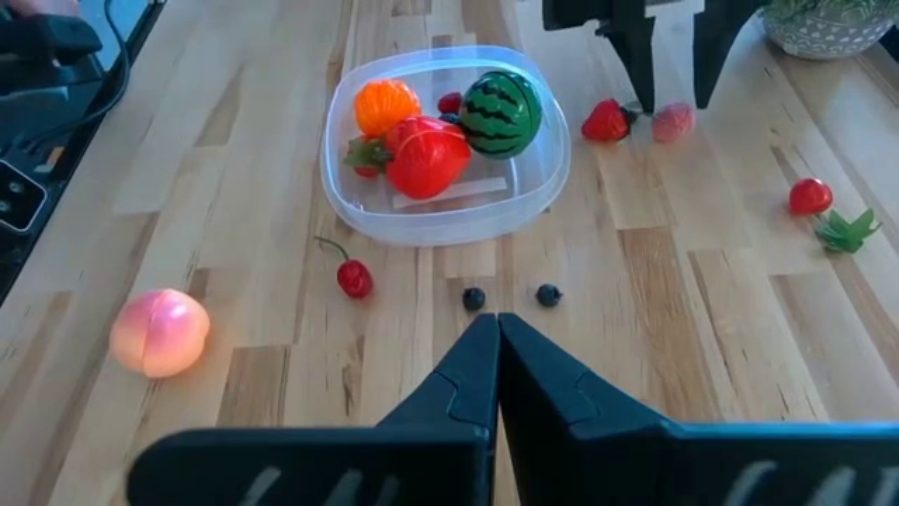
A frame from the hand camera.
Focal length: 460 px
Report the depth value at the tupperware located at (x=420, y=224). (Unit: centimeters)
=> 32.2
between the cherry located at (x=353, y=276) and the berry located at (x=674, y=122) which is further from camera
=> berry
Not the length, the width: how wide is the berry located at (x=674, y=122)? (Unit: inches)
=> 1.3
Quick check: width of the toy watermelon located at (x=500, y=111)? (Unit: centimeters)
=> 5.6
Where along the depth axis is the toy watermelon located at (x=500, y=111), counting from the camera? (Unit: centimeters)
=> 31.7
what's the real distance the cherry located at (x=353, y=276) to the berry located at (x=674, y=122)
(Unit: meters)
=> 0.278
